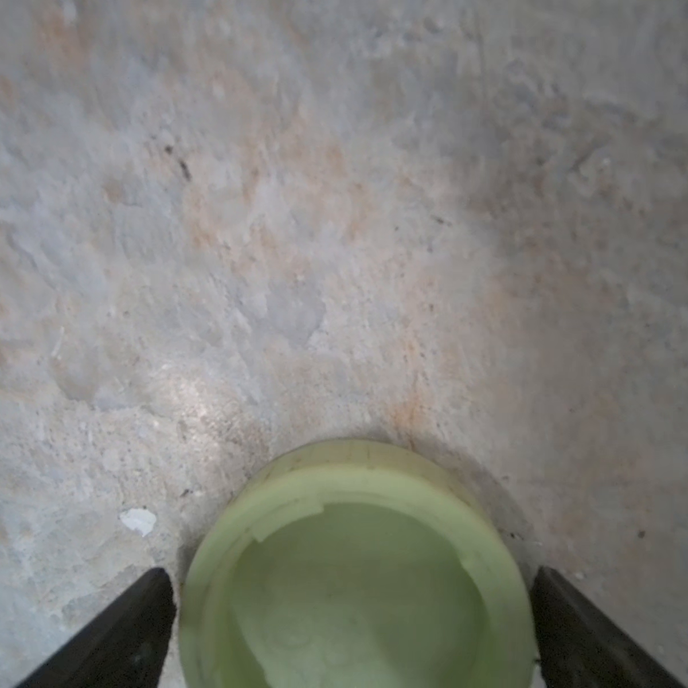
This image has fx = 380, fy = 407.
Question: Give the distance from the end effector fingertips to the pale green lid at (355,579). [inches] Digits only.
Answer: 0.1

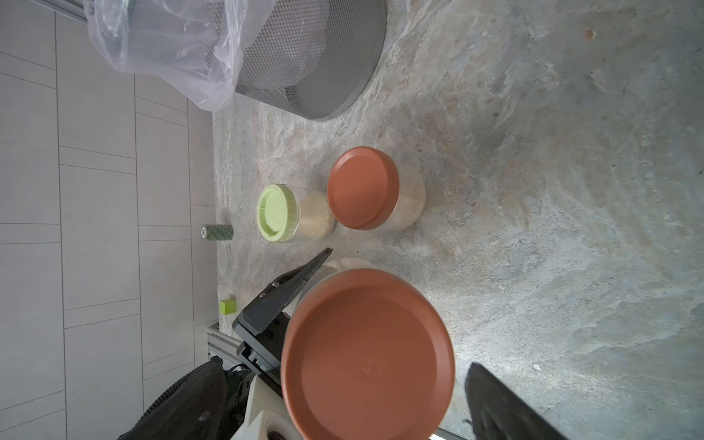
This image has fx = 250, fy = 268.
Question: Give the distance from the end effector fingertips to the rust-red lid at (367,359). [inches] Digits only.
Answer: 0.9

